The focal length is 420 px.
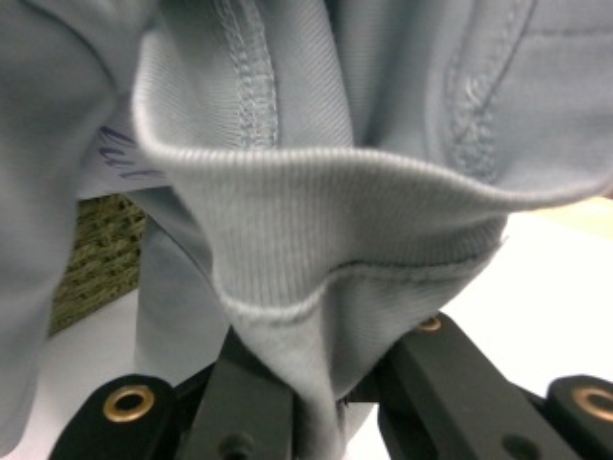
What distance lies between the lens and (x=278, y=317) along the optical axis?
0.060 metres

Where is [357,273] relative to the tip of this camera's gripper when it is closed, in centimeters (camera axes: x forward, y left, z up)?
(-4.9, -0.5, 0.0)

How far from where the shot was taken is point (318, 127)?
0.063m

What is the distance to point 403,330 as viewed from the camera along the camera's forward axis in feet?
0.227

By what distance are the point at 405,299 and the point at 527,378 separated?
0.595ft

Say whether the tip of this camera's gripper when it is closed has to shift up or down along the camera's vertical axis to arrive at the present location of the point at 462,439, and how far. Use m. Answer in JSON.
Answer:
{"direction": "down", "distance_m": 0.019}

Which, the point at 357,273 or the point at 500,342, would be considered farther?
the point at 500,342

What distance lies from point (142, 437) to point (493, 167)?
0.203 ft

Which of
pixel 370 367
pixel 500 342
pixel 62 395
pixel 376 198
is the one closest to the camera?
pixel 376 198

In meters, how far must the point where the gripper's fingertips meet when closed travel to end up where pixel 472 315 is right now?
0.165

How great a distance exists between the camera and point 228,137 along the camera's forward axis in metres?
0.062

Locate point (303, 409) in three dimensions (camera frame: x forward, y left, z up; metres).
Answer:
(0.064, 0.001, -0.028)

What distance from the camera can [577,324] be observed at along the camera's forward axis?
235 millimetres

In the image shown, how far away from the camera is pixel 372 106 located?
6.9 centimetres

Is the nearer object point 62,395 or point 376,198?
point 376,198

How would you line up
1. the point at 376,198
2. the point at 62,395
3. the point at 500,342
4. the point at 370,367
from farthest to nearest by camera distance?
the point at 500,342 → the point at 62,395 → the point at 370,367 → the point at 376,198

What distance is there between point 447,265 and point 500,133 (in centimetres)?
2.1

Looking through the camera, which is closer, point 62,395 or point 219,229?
point 219,229

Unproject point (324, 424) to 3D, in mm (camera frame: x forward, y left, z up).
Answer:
(67, -3, -31)

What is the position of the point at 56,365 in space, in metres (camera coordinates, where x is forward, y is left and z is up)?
(0.217, 0.135, -0.073)

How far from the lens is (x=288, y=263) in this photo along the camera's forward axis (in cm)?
5.6

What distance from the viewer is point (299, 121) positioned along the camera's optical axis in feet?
0.205

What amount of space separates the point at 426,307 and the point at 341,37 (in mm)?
44

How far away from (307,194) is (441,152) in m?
0.027

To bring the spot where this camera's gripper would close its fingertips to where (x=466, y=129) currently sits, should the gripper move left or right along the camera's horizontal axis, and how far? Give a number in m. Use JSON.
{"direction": "right", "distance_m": 0.021}

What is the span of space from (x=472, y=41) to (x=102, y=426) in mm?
73

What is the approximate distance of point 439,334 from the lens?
73 millimetres
